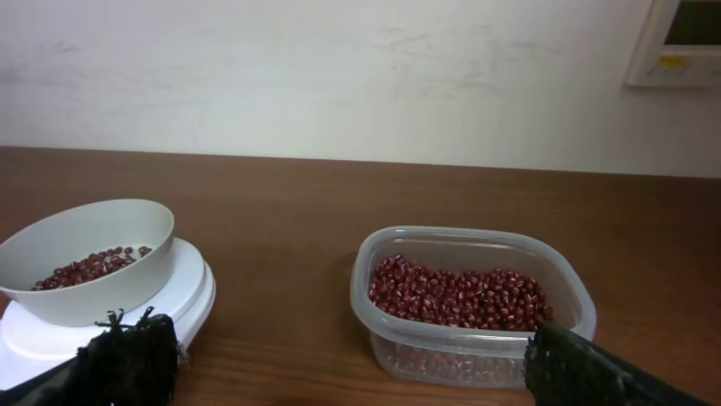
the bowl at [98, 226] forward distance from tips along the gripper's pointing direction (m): 0.21
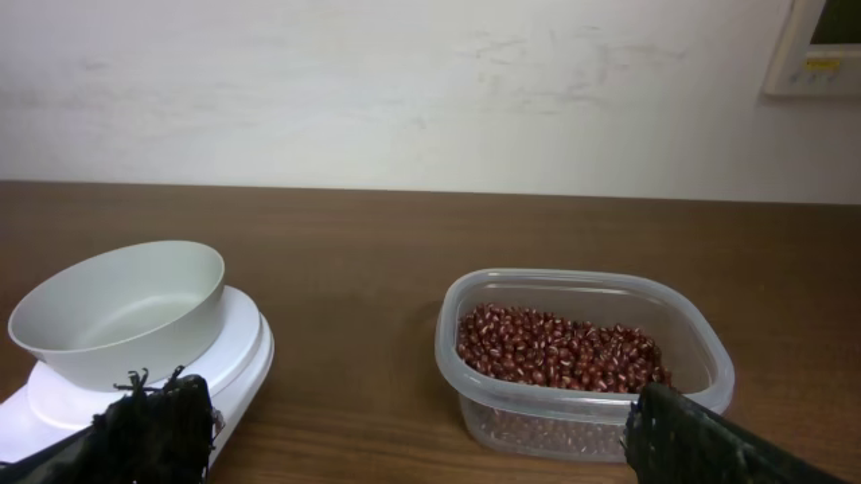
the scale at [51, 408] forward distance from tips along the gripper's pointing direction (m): 0.12
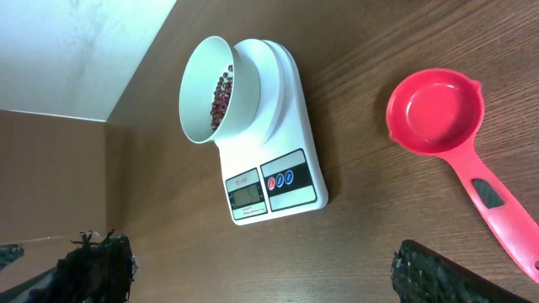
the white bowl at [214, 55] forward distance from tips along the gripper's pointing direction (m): 0.28
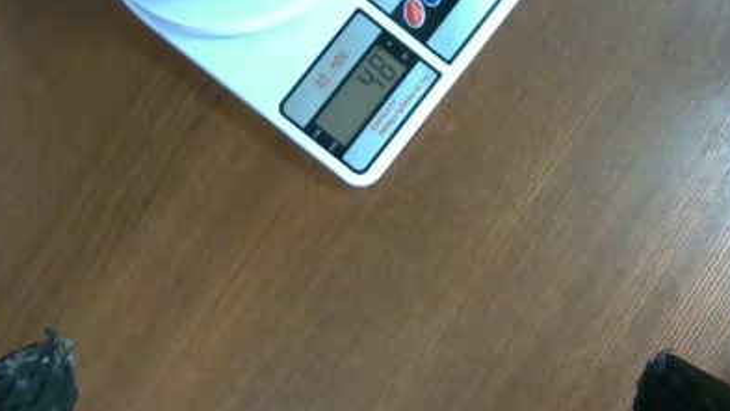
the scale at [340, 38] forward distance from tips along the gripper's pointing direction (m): 0.24
